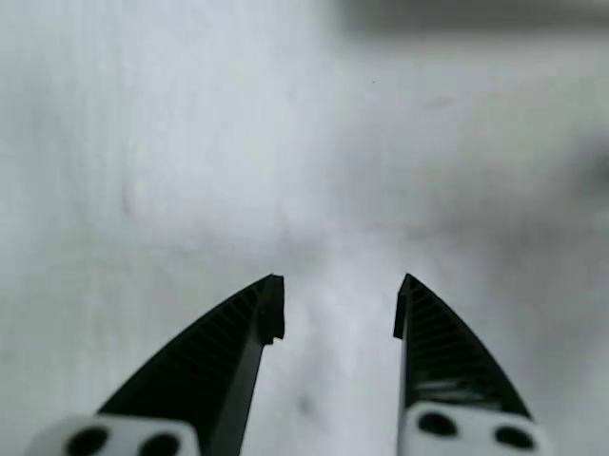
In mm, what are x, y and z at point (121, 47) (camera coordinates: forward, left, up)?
(180, 76, 75)

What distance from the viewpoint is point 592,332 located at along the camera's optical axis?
153 mm

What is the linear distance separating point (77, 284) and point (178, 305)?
1.64 inches

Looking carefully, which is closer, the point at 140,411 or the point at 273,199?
the point at 140,411

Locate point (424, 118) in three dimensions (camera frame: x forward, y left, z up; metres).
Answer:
(0.166, -0.047, 0.042)

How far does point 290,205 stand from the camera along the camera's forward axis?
0.17m

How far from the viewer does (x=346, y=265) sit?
0.16 metres

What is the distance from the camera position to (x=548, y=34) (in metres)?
0.17

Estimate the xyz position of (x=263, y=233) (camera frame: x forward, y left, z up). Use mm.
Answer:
(166, 16, -2)

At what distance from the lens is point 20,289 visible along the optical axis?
0.17 metres

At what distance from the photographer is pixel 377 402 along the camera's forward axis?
15.7 cm

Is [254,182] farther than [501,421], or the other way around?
[254,182]

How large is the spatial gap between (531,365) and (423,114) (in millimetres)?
100

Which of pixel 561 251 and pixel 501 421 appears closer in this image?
pixel 501 421

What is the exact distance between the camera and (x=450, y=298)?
159 millimetres

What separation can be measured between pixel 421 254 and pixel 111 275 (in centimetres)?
12.0

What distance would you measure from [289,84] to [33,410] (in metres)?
0.16

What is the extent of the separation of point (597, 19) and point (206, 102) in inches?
6.14

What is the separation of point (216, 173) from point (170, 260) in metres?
0.04

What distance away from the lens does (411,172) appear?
0.539 ft

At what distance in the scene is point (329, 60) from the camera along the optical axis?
0.17 meters
